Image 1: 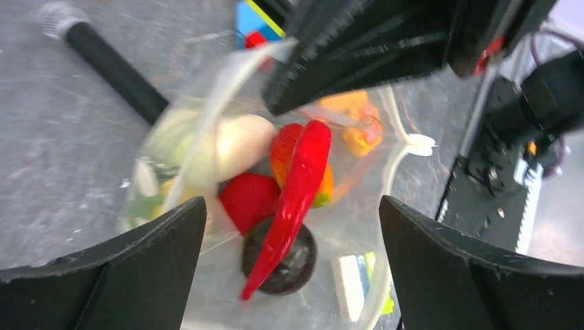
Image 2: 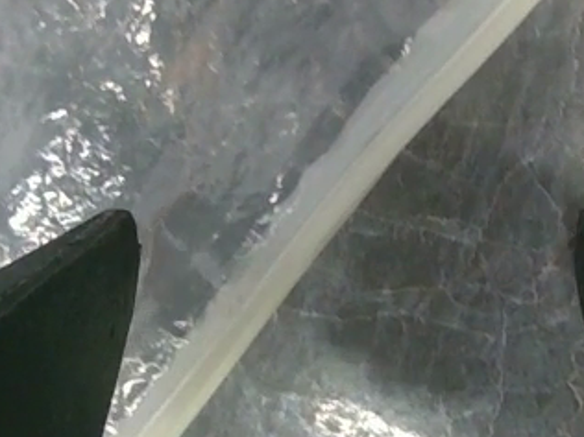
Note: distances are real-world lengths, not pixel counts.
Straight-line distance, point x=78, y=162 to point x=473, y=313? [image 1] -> I'd say 15.4 in.
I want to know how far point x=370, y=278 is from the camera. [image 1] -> About 12.6 in.
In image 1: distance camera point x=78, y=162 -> That's 13.0 in.
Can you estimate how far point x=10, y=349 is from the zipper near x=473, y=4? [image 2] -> They're about 4.0 in apart.
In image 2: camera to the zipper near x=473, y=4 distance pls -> The depth is 5.9 in.
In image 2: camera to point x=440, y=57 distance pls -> That's 6.0 in.
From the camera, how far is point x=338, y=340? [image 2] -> That's 6.6 in.
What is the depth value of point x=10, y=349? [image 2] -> Maybe 4.0 in.
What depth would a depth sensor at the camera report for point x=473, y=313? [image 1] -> It's about 2.8 in away.
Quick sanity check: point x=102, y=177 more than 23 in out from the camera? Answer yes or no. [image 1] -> No.
